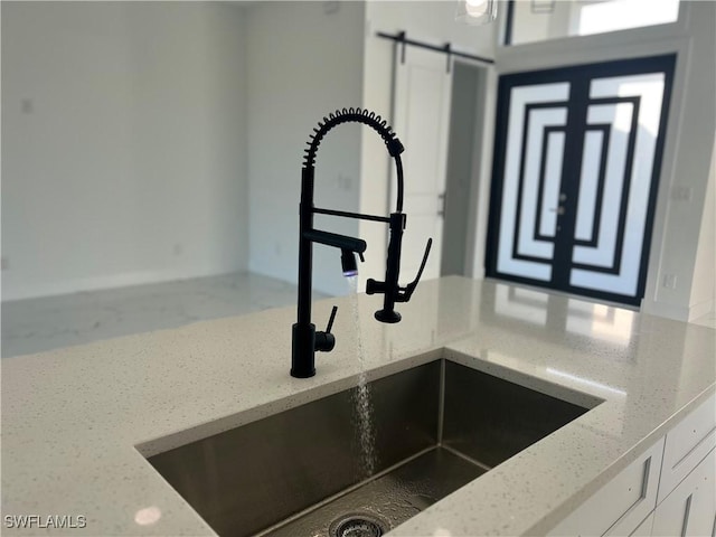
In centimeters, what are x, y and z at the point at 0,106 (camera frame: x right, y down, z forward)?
(-305, -138, 462)

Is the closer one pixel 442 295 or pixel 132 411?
pixel 132 411

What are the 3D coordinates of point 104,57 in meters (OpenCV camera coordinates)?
(-2.40, -2.00, 5.14)

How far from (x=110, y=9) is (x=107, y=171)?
150cm

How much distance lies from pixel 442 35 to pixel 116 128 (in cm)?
329

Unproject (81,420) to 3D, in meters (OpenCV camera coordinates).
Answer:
(-0.47, 0.25, 0.91)

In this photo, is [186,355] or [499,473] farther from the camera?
[186,355]

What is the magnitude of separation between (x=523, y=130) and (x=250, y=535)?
18.6 feet

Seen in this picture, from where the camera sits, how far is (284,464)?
3.47 ft

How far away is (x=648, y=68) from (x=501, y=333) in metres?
4.53

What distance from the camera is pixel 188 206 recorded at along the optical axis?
5953 mm

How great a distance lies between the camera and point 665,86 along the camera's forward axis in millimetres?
4777

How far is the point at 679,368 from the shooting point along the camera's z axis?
124 cm

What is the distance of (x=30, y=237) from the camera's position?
4945 millimetres

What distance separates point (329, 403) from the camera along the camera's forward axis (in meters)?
1.11

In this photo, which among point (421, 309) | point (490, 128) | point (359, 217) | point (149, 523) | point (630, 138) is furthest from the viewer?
point (490, 128)

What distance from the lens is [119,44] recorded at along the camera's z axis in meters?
5.21

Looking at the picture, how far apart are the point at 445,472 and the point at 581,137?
4.92m

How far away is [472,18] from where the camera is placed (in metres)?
2.02

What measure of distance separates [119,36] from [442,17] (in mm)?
3096

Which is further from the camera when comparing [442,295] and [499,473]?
[442,295]

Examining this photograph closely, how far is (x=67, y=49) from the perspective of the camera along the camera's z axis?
16.1 feet

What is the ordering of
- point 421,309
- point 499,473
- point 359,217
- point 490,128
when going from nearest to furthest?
point 499,473, point 359,217, point 421,309, point 490,128
